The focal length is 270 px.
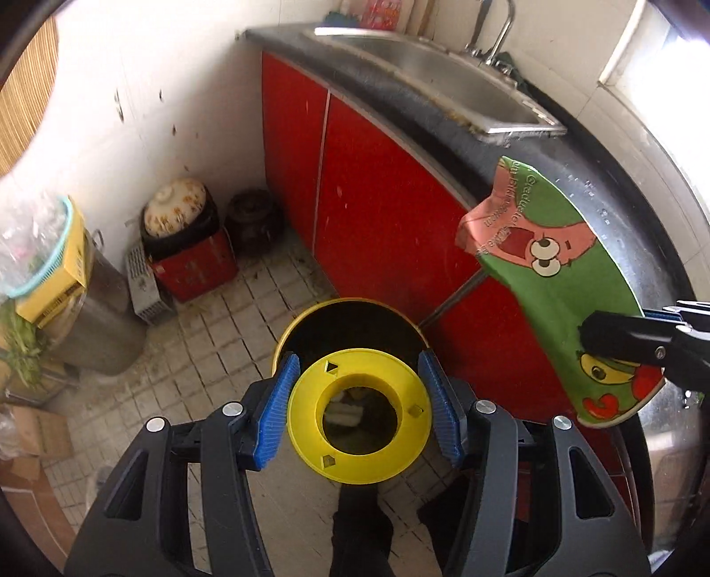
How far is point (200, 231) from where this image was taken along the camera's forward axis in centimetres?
67.2

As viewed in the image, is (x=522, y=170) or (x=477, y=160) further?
(x=477, y=160)

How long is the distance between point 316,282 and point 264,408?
3.018 ft

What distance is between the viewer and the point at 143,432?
55 mm

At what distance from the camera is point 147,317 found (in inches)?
27.95

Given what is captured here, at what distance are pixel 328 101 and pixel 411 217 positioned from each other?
0.261 m

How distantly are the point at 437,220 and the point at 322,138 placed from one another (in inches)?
12.12

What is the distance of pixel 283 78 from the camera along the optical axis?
481 millimetres

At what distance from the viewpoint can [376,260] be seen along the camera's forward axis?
21.15 inches

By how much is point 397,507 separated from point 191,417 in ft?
2.406

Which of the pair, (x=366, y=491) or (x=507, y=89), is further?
(x=366, y=491)

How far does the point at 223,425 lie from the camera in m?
0.065

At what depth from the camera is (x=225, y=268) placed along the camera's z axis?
847 mm

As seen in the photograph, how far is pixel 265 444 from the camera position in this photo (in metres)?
0.069

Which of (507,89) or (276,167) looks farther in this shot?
(276,167)

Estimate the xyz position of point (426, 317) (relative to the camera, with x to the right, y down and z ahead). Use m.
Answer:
(0.126, 0.051, 0.474)

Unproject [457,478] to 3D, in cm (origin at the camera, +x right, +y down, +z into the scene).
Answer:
(35.6, 66.7, 73.5)

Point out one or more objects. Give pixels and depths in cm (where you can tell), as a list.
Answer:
- open bin [311,322]: 43.2 cm
- yellow ring [358,415]
